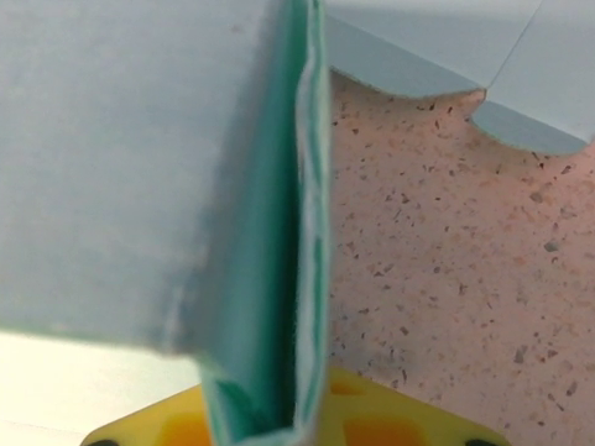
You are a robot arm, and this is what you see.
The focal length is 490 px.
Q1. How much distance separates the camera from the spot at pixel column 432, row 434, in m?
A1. 0.066 meters

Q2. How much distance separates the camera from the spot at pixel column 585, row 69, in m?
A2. 0.175 meters

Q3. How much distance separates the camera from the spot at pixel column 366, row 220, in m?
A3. 0.170 meters

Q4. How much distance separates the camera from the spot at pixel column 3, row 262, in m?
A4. 0.059 meters

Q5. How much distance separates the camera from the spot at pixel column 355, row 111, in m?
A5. 0.183 meters

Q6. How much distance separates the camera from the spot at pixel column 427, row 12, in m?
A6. 0.191 meters

